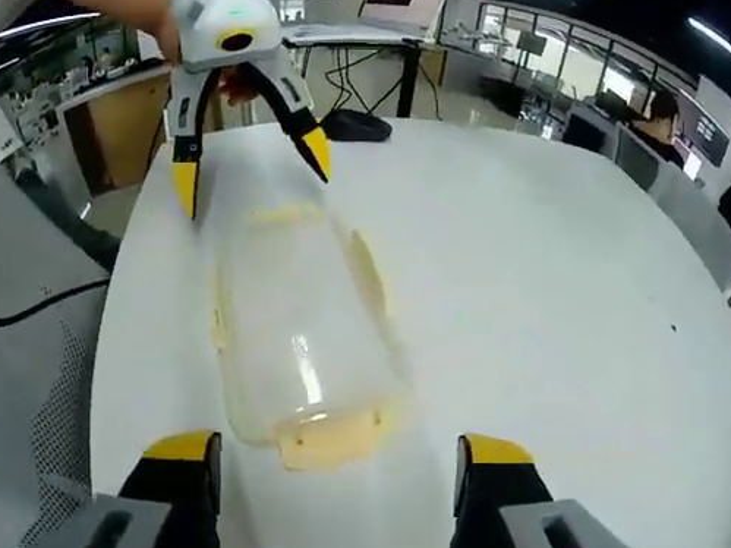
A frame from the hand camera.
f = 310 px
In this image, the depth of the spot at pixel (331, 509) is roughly 12.0 cm.
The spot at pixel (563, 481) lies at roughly 13.6 cm from the camera.
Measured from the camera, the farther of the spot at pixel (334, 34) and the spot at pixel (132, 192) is the spot at pixel (132, 192).
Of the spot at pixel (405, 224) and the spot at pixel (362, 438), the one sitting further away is the spot at pixel (405, 224).
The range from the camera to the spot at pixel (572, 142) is 311.3 cm.
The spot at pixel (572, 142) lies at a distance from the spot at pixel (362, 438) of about 442.7 cm.
